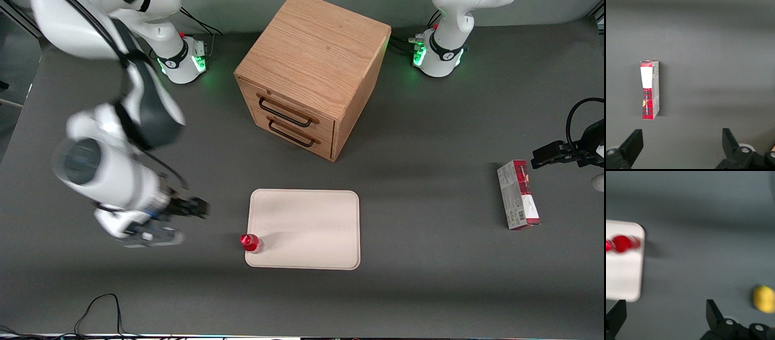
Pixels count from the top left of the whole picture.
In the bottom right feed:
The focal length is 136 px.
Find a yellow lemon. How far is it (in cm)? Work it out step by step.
Pixel: (765, 298)
Endpoints: (765, 285), (765, 313)
Size in pixels = 313 - 285 = 28 px
Physical size: about 8.9 cm
Distance from the camera = focal length * physical size / size in pixels = 136 * 8.9 / 28 = 43.2 cm
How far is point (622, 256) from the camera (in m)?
0.459
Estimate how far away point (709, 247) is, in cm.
45.2
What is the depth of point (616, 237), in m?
0.331
